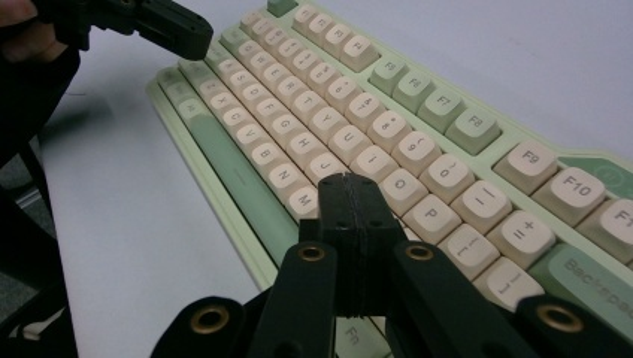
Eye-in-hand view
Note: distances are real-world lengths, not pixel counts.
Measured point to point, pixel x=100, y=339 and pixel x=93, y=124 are 17.8 cm apart.
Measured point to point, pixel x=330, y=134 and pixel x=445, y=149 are 5.8 cm apart.
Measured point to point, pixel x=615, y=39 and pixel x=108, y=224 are 34.9 cm apart.
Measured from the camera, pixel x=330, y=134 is 17.3 cm away.
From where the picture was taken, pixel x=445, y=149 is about 15.4 cm away.
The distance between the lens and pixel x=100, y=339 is 16.6 cm.
